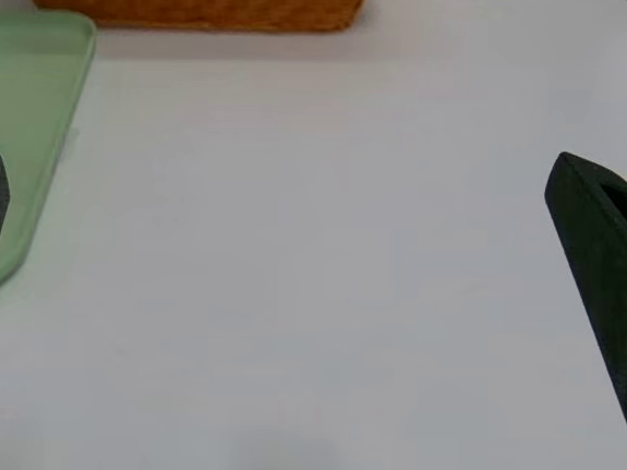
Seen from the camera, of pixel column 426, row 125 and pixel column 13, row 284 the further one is pixel column 426, row 125.
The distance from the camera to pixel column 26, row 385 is 10.1 in.
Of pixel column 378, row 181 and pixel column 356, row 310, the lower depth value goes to pixel column 356, row 310.
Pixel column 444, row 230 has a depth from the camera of 13.6 in.
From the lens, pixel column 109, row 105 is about 15.8 in away.
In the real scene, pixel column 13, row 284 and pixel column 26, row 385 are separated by 2.2 in, point to point.
